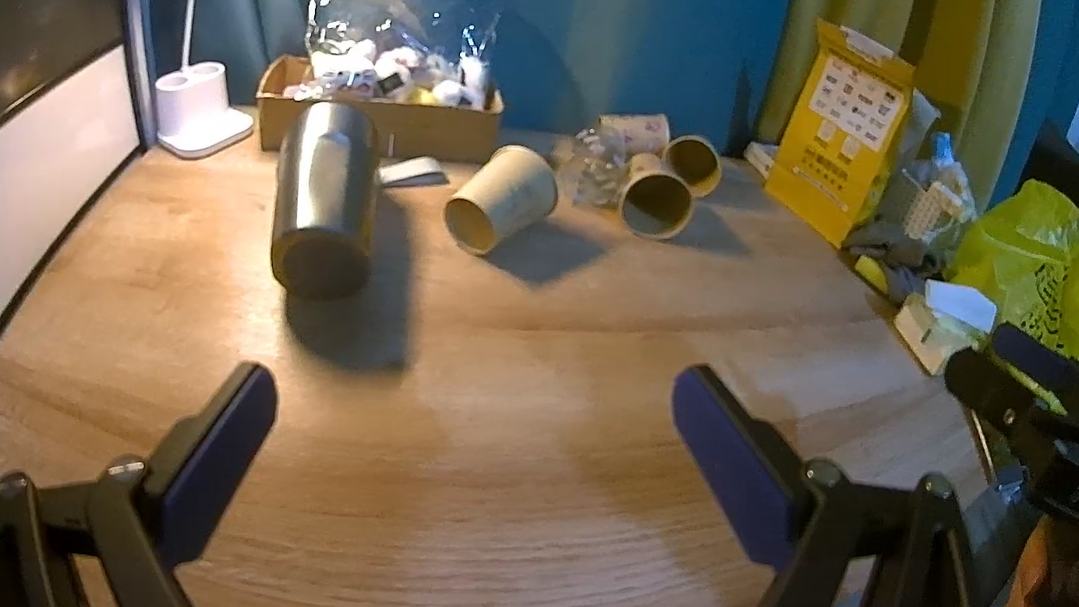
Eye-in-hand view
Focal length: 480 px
Would the tall grey metal tumbler appear on the left or right if this photo were shown unmirrored?
left
Reading the scene left to right like a line of text, which comes first, the tall grey metal tumbler or the beige paper cup?
the tall grey metal tumbler
